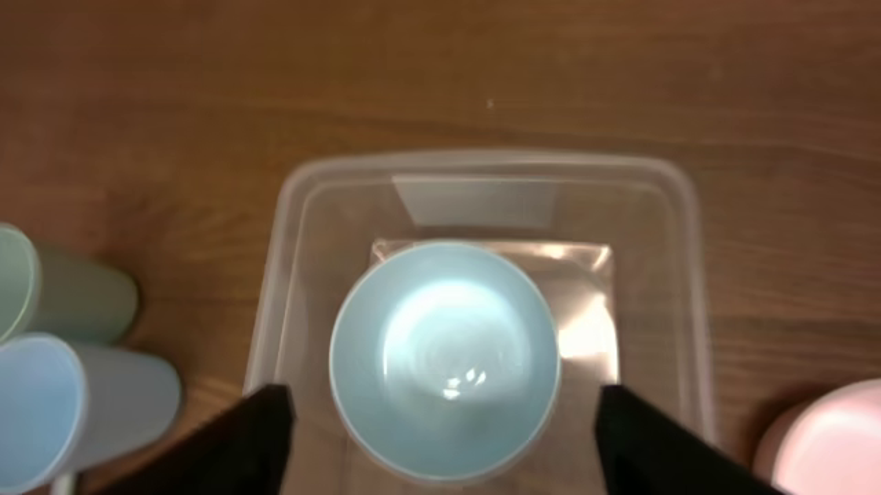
If you stood behind the camera looking the way it points, which hand would be on the side of the teal cup at column 69, row 297: right or left?
Answer:
Left.
Were the photo reflected across its vertical midline, where would the container at column 585, row 215 end up, left or right?
Answer:
Left.
